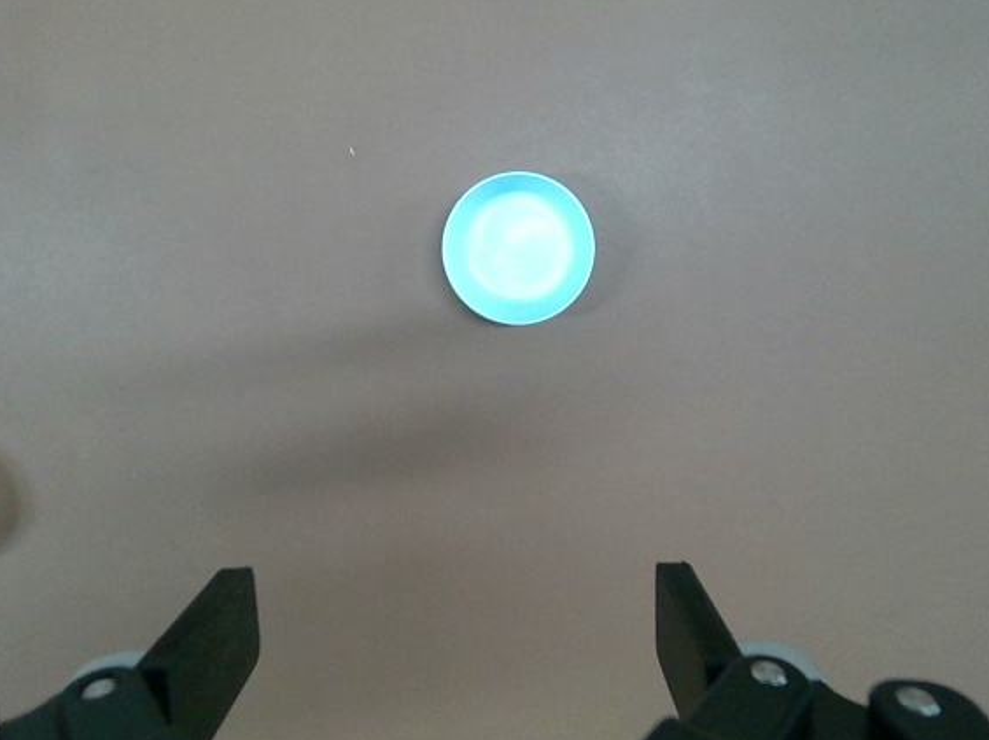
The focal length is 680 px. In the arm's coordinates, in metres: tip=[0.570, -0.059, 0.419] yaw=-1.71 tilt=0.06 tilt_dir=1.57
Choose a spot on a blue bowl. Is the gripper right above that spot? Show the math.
Blue bowl: pixel (519, 235)
Going straight down, the gripper lands at: (511, 338)
Offset right in the picture ~ 0.007 m
Offset up in the picture ~ 0.088 m
Picture right, in the arm's axes = (cos(yaw), sin(yaw)) = (cos(-1.71), sin(-1.71)) = (-0.139, -0.990)
Picture up, in the arm's axes = (-sin(yaw), cos(yaw)) = (0.990, -0.139)
Move = offset right * picture right + offset up * picture up = 0.007 * (-0.139, -0.990) + 0.088 * (0.990, -0.139) = (0.086, -0.019) m
Goal = tip + move = (0.570, -0.059) + (0.086, -0.019) = (0.656, -0.078) m
Length of the move = sqrt(0.086**2 + (-0.019)**2) = 0.088 m
Lined up (within 0.02 m)? 0.088 >= 0.02, so no
